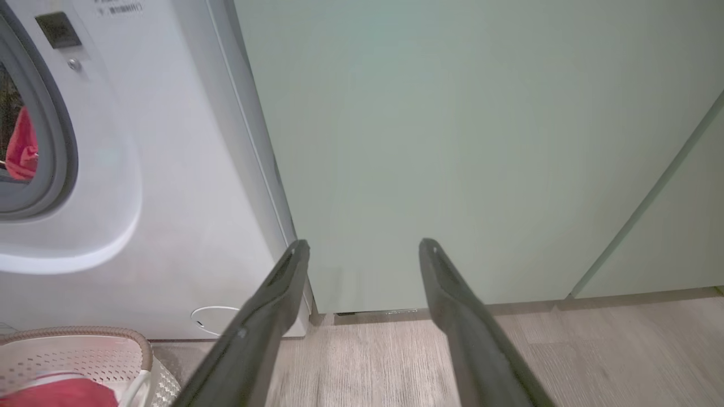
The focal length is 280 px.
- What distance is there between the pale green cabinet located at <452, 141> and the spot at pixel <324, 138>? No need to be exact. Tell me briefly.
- Around 120 millimetres.
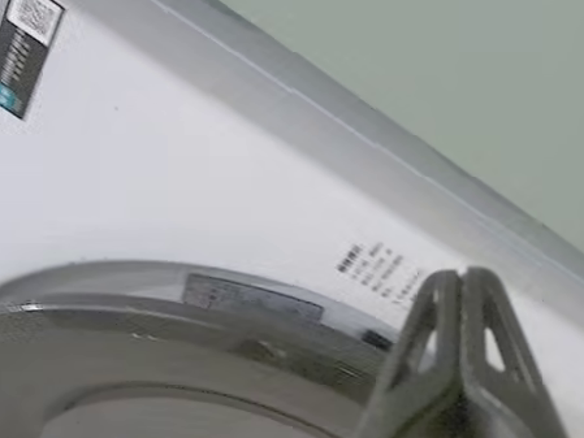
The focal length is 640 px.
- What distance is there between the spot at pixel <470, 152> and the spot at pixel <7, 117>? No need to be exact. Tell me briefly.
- Around 241 millimetres.
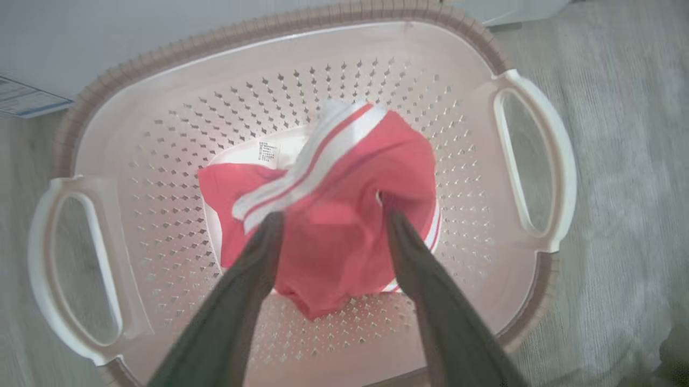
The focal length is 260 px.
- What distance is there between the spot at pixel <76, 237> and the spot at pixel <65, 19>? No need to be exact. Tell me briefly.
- Around 171 millimetres.
